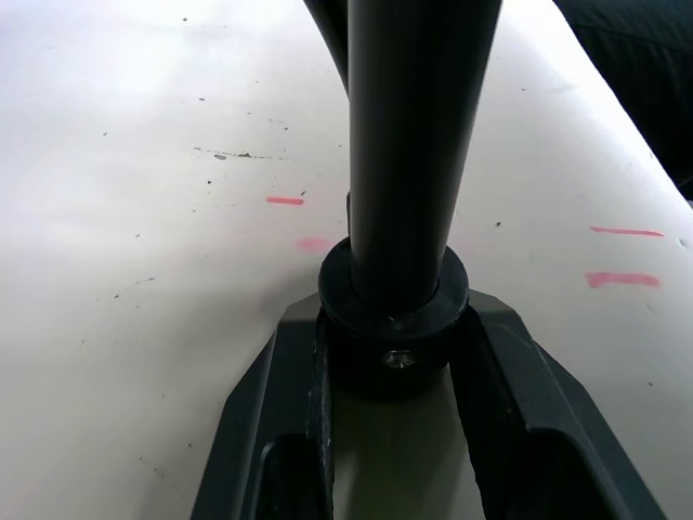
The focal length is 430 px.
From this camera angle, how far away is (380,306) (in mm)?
74

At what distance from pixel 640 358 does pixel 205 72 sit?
17.5 cm

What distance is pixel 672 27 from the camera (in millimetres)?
534

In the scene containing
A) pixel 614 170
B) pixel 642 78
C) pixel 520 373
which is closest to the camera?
pixel 520 373

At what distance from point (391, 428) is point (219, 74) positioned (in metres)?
0.150

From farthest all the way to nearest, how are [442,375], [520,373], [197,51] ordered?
1. [197,51]
2. [442,375]
3. [520,373]

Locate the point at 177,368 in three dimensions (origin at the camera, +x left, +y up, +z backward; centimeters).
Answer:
(3.7, -2.3, -9.2)

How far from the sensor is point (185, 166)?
0.442 ft

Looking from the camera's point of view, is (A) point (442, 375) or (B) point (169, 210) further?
(B) point (169, 210)

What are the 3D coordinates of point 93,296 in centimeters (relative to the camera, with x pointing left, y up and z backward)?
(6.2, -0.8, -10.3)

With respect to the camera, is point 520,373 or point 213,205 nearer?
point 520,373

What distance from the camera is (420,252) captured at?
0.066 metres

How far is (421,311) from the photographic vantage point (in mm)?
74

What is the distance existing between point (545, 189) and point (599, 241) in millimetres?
24

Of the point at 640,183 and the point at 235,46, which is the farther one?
the point at 235,46

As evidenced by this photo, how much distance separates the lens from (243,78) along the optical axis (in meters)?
0.169

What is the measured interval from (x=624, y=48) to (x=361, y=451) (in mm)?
638

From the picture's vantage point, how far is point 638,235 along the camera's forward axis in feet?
0.404

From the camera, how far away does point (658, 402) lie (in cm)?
8.8

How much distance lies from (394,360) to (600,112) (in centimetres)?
15.0

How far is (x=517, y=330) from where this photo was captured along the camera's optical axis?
0.232 feet

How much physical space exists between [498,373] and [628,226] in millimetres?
90

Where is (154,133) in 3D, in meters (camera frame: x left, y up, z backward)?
(0.066, 0.044, -0.144)
